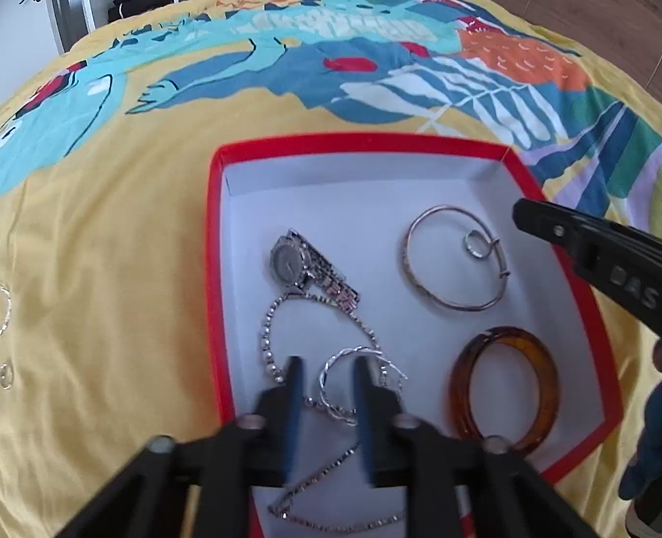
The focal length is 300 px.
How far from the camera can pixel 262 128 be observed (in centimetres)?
20.5

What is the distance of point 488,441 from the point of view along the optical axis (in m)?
0.064

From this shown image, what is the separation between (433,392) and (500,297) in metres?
0.071

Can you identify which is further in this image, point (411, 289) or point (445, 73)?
point (445, 73)

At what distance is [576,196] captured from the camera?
20.9 centimetres

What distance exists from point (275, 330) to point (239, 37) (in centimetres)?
42.4

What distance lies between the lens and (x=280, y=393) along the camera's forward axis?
9.3 cm

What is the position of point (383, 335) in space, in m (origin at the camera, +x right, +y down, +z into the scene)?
(0.026, 0.033, 0.145)

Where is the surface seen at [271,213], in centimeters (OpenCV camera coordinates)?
(-3.4, -3.3, 17.0)

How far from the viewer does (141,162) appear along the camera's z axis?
18.7cm

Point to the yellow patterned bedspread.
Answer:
[114,232]

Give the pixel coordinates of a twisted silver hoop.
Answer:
[332,393]

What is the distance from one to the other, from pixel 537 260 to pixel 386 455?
169 mm

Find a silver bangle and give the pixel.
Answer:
(454, 257)

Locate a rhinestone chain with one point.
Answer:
[274, 334]

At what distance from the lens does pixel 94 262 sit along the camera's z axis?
0.478ft

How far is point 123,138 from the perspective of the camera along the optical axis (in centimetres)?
20.3

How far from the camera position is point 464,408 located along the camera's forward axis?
12.1cm

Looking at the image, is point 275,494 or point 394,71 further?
point 394,71

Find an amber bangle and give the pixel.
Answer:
(502,388)

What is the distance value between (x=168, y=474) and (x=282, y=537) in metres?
0.083

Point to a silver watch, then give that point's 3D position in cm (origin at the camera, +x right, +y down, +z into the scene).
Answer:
(306, 269), at (-1.3, 0.0, 15.2)

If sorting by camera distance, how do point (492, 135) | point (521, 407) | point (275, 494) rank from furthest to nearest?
point (492, 135), point (521, 407), point (275, 494)
